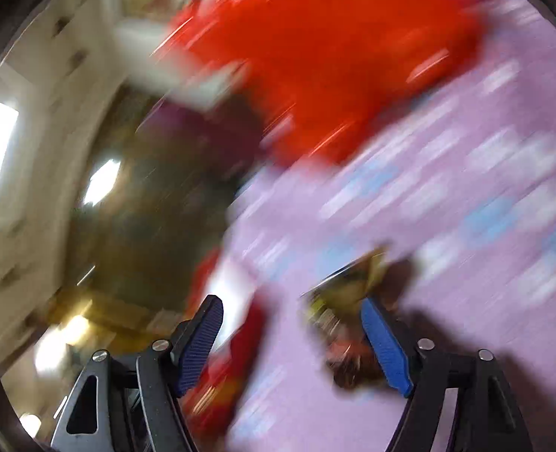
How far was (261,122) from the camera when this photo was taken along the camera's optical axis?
326 mm

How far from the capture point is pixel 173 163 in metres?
2.875

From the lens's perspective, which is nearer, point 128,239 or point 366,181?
point 366,181

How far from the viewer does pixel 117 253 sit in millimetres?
2615

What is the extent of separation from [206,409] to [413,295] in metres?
0.295

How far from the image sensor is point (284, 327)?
0.205 metres

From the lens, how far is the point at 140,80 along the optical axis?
2.461 meters

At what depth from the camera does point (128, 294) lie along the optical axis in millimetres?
2679

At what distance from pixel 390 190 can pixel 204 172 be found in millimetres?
3198

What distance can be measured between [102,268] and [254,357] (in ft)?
11.146

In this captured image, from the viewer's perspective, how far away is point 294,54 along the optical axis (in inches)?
5.59

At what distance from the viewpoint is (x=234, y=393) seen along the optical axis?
0.232m

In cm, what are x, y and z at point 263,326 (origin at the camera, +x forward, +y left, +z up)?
(24.2, 1.8, -11.2)

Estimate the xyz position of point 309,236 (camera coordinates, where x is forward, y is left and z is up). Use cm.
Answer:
(21.9, -3.0, -1.0)

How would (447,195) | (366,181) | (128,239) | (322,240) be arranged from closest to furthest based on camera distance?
(447,195)
(366,181)
(322,240)
(128,239)

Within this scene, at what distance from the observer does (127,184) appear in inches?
103.85

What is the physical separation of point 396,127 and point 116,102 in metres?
3.809

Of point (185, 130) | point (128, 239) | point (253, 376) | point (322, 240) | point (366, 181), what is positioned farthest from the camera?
point (128, 239)

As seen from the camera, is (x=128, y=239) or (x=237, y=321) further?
(x=128, y=239)

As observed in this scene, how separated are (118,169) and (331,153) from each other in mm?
3355

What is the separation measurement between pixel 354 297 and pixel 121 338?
3.470 m

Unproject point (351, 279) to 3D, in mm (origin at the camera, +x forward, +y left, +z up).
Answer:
(125, -42, -30)

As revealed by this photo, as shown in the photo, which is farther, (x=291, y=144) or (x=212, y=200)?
(x=212, y=200)
